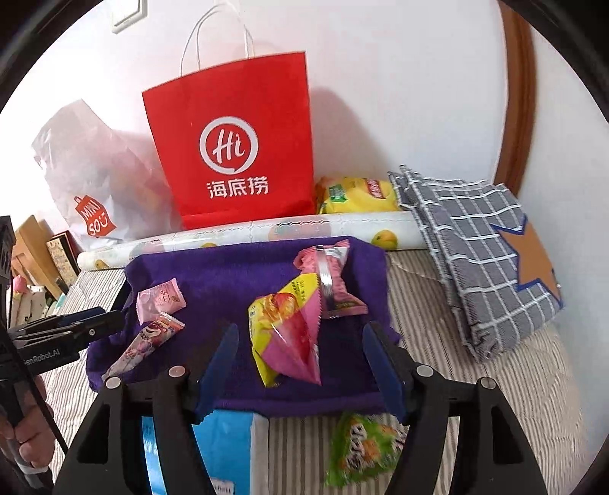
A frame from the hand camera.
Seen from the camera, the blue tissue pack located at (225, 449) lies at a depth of 11.5 centimeters.
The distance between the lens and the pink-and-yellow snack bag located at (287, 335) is 17.4 centimeters.
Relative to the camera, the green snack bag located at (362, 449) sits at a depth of 12.9 centimeters.
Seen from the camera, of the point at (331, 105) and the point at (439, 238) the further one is the point at (331, 105).
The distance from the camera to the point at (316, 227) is 30.8 centimeters.
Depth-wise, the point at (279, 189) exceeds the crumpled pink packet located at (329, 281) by 9.7 centimeters.
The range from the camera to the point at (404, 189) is 35.8 centimeters.
